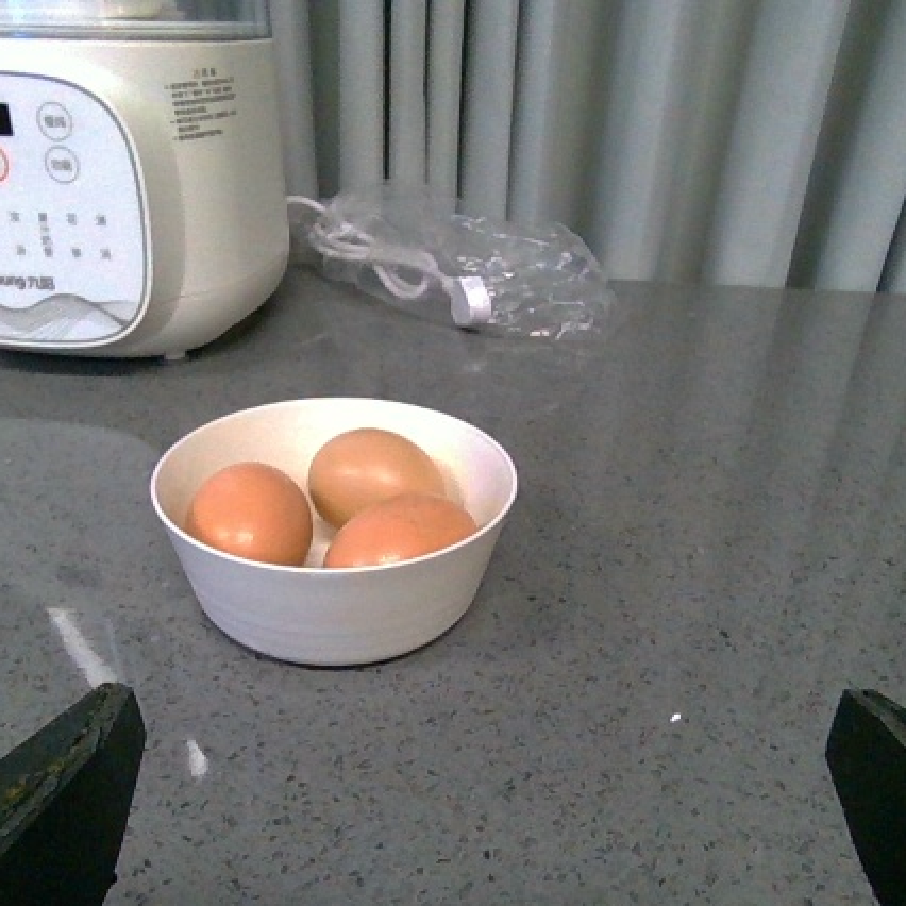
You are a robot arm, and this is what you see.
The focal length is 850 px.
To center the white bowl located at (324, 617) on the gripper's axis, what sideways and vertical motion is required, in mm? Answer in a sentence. To line the gripper up with the white bowl located at (324, 617) in its own frame, it should move 31mm left and 78mm down.
